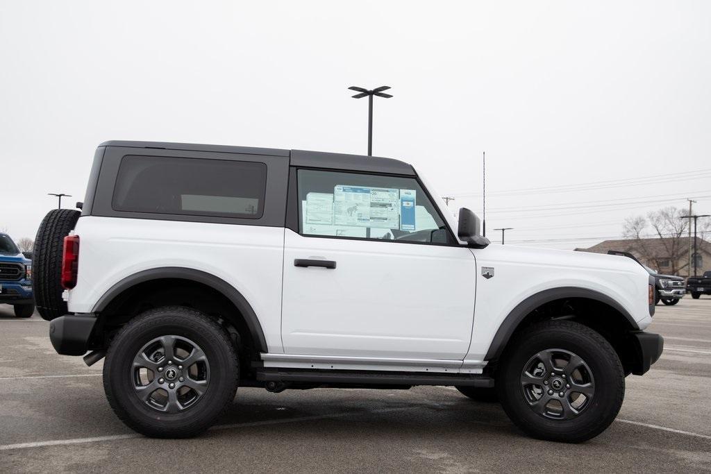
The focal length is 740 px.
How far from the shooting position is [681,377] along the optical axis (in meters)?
8.44

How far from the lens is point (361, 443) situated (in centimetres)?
495

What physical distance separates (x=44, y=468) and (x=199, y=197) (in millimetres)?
2001

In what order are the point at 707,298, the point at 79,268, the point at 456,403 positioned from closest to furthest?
the point at 79,268
the point at 456,403
the point at 707,298

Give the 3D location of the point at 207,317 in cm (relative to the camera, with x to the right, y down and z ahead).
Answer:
(-100, 54, 498)

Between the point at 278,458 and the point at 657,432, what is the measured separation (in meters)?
2.93

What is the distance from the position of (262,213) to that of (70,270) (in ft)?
4.40

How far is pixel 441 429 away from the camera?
554cm

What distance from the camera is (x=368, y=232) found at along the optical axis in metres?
5.17

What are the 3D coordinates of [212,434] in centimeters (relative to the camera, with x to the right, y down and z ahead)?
(-99, 137, 510)

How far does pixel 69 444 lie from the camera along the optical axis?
4672mm

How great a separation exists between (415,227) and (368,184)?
1.50ft

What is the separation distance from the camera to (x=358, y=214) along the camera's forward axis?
205 inches

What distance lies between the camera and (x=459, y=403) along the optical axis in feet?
22.2

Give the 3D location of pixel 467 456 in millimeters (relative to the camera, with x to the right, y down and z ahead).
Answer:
(707, 1387, 4637)

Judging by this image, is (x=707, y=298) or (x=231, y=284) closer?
(x=231, y=284)

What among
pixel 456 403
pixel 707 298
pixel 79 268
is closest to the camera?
pixel 79 268

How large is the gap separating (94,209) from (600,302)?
3.65m

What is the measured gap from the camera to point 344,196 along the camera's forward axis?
5.25 metres

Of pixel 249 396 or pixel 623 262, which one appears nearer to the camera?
pixel 623 262

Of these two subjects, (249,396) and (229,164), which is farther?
(249,396)

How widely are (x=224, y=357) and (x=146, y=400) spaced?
1.92 feet

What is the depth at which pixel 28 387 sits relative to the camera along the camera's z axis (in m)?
6.73
